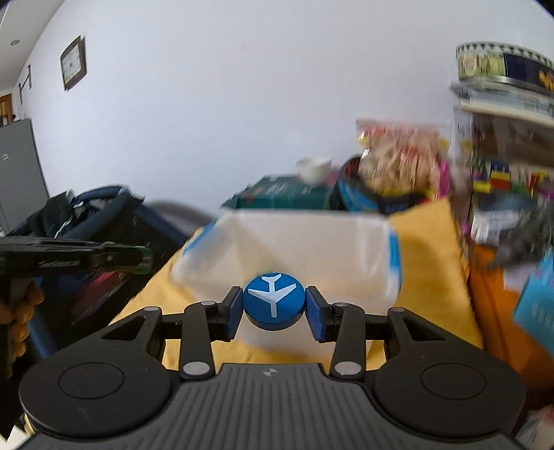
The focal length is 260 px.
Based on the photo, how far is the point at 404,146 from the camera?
536mm

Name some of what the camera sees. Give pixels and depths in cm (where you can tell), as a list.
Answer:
- white plane (274, 306): 12.4 cm
- dark bag (87, 215)

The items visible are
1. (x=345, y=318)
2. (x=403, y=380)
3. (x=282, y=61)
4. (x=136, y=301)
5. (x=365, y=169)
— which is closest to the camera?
(x=403, y=380)

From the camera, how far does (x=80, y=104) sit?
1.038 m

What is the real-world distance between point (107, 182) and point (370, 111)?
1.383 m

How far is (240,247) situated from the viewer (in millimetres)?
459

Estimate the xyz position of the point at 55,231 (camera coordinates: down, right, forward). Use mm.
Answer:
(-3, -989, 855)

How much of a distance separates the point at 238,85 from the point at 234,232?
0.578m

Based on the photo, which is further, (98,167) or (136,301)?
(98,167)

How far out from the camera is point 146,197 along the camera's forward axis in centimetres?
117.5

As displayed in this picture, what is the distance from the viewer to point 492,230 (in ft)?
1.013

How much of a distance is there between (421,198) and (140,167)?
1157mm

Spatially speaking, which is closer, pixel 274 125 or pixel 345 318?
pixel 345 318

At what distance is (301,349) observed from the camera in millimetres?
321

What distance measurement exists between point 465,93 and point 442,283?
35.5cm

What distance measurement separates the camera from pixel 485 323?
283 millimetres

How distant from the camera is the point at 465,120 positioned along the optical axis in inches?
16.15

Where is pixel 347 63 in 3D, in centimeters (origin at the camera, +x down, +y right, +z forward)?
(-48.4, 20.7, 60.3)
